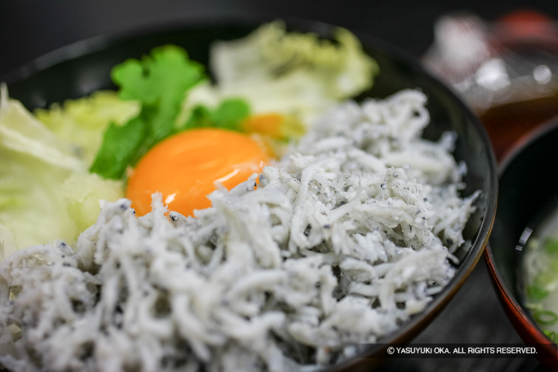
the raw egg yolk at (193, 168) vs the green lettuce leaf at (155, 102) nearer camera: the raw egg yolk
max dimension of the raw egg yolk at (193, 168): 3.8 centimetres
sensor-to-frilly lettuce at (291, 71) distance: 21.4 centimetres
